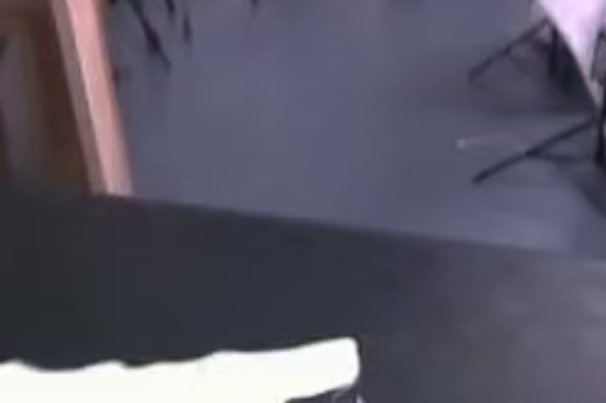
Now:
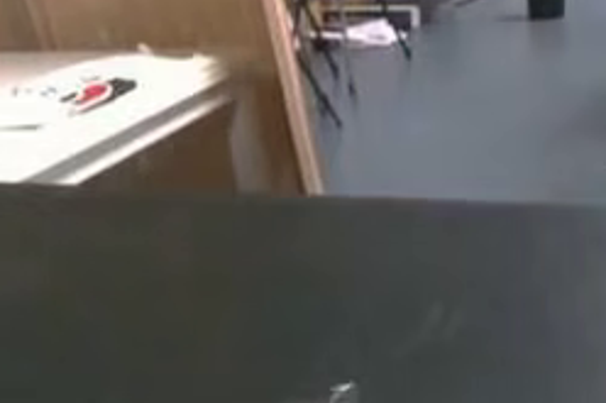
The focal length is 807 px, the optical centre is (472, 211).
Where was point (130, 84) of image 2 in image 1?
out of view
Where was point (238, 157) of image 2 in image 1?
[7, 103]
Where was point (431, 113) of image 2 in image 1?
[270, 64]
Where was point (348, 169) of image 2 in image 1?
[170, 120]
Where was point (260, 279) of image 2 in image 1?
out of view
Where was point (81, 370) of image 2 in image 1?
out of view
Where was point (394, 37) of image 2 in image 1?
out of view
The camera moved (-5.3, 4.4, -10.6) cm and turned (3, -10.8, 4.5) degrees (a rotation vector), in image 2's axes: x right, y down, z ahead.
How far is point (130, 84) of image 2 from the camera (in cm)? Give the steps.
Match in image 1: out of view, so can't triangulate
Estimated depth ≈ 109.6 cm
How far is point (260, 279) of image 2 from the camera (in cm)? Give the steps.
Match in image 1: out of view, so can't triangulate
Estimated depth ≈ 55.9 cm
